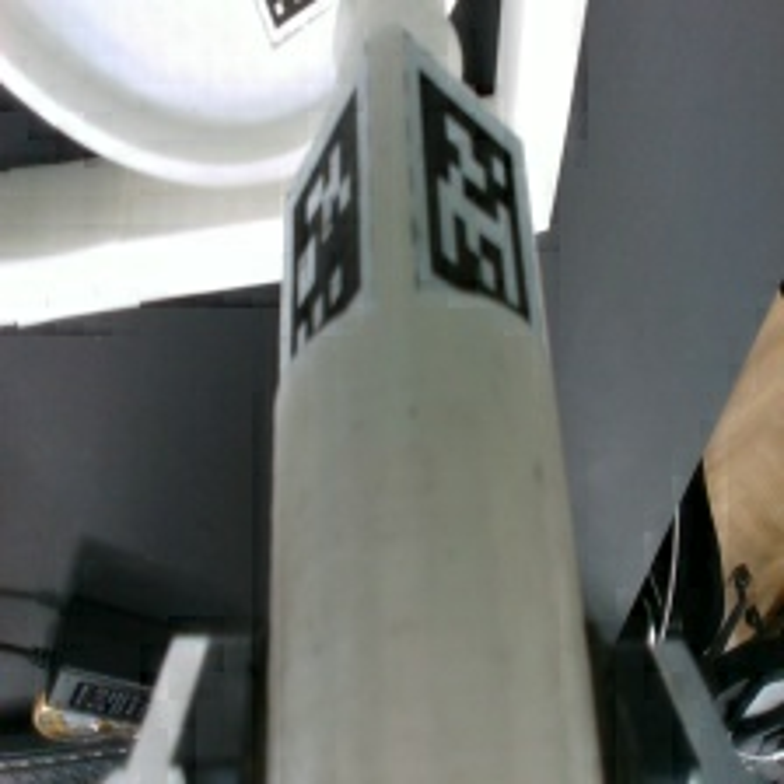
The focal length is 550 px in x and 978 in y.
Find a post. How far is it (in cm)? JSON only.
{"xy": [404, 456], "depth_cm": 7.4}
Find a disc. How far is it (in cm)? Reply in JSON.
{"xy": [194, 89], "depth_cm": 21.2}
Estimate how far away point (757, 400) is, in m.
1.650
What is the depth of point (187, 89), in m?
0.212
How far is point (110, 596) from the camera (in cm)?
40.6
